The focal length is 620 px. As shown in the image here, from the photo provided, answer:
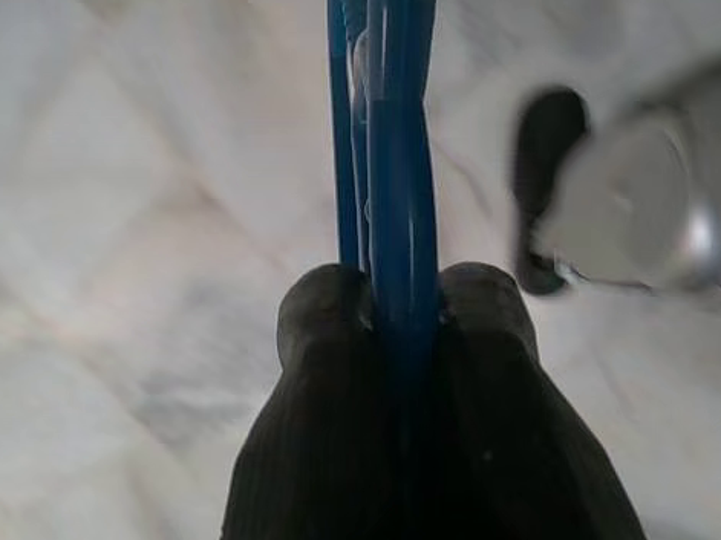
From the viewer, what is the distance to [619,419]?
61.0cm

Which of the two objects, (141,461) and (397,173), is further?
(141,461)

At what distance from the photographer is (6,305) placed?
66.5 centimetres

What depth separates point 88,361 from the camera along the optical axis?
663 millimetres

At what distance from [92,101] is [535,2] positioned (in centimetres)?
41.4

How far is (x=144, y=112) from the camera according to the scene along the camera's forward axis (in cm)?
57.5

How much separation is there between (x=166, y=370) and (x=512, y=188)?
40.4 centimetres

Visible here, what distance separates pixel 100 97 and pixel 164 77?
0.225 ft

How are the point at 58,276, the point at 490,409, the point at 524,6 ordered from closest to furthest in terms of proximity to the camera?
the point at 490,409
the point at 524,6
the point at 58,276

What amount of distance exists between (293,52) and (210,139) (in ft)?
0.368

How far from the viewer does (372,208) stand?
0.254 ft

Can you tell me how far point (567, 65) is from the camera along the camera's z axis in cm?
53.2

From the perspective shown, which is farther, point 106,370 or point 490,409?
point 106,370

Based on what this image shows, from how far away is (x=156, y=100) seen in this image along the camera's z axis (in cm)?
57.1

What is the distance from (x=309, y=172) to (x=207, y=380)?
0.824 ft

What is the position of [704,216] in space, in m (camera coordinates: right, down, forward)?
(0.131, -0.020, 0.234)

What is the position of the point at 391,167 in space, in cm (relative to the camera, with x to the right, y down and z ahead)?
(0.4, -1.3, 7.5)

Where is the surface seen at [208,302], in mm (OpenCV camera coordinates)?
(-156, 33, 627)

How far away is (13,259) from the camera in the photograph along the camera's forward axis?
64.7 cm

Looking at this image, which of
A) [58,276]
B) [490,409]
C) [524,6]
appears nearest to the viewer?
[490,409]

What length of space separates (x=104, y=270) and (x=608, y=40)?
53.0 cm

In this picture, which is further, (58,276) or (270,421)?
(58,276)

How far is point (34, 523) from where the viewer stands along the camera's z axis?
2.412 feet
